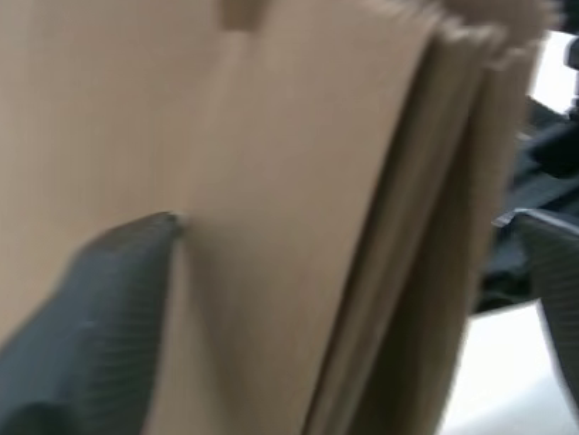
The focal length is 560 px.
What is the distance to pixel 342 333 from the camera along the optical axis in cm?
7.4

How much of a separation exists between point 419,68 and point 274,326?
0.135 feet

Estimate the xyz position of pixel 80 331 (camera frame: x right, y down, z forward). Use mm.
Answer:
(-23, 13, 63)

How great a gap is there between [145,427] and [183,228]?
33mm

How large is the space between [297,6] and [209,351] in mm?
56

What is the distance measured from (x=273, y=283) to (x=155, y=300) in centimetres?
1.7

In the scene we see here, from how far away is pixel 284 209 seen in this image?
78 mm

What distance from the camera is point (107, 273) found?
72 mm

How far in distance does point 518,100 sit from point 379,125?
16 mm

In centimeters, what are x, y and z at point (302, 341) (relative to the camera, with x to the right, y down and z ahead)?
(0.2, 1.7, 7.7)

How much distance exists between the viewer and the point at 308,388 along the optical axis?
0.077 metres

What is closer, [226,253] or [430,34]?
[430,34]

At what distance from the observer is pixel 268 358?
0.082 m

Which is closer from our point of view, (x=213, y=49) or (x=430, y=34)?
(x=430, y=34)

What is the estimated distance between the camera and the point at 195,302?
0.096 meters

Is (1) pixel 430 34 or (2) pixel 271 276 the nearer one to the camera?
(1) pixel 430 34

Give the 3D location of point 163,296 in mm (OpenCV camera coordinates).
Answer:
(-18, 12, 83)

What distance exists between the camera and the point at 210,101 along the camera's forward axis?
0.089 m

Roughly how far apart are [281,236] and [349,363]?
0.019 metres

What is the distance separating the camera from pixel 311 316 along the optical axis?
0.076m

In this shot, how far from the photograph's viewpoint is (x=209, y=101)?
89 mm
